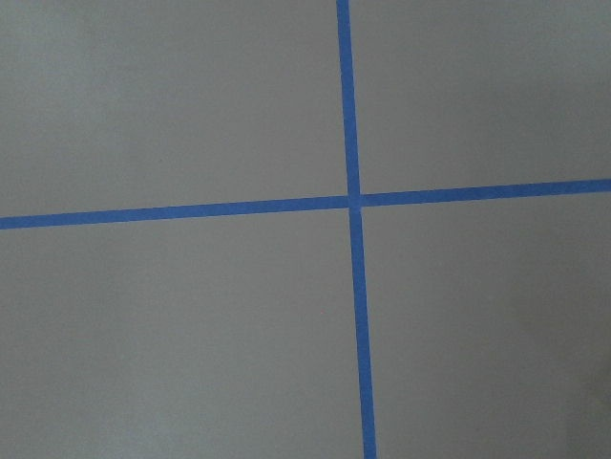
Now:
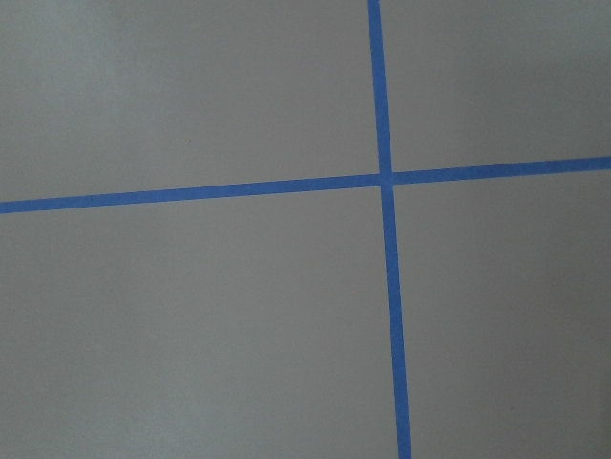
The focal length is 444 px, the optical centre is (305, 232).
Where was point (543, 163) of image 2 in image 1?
[508, 187]
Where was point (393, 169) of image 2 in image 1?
[361, 191]
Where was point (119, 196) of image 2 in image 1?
[90, 214]
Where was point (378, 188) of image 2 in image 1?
[346, 210]
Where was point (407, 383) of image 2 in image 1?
[373, 403]
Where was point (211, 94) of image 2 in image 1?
[182, 114]
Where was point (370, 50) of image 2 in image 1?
[340, 73]
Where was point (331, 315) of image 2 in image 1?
[299, 335]
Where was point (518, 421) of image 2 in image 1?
[482, 441]
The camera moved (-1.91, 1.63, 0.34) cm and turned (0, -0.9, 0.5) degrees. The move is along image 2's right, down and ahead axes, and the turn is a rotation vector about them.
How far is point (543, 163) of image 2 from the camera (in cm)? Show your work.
Same point in image 1: (508, 187)
Lens distortion: small
Without the rotation = (508, 187) rotated by (0, 0.9, -0.5) degrees = (516, 185)
Shift in x = 516 - 543 = -27 px
Pixels from centre = 516 - 305 = 211 px
Depth = (focal length * move right - pixels from centre * move ahead) / shift = (444 * (-1.91) - 211 * 0.34) / (-27) = (-848.04 - 71.74) / (-27) = -919.78 / (-27) = 34.1 cm
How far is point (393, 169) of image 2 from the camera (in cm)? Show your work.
Same point in image 1: (361, 191)
Lens distortion: small
Without the rotation = (361, 191) rotated by (0, 0.9, -0.5) degrees = (368, 190)
Shift in x = 368 - 393 = -25 px
Pixels from centre = 368 - 305 = 63 px
Depth = (focal length * move right - pixels from centre * move ahead) / shift = (444 * (-1.91) - 63 * 0.34) / (-25) = (-848.04 - 21.42) / (-25) = -869.46 / (-25) = 34.8 cm
